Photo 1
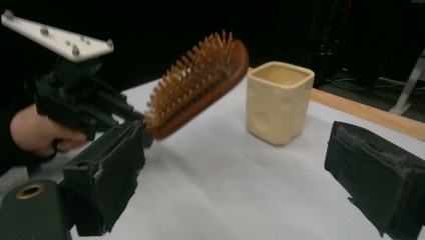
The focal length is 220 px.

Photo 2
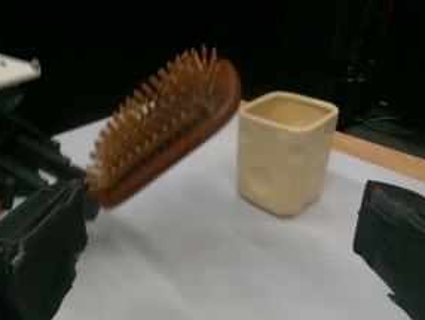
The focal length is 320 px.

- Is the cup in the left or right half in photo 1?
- right
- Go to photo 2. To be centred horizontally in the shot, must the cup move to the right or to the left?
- left
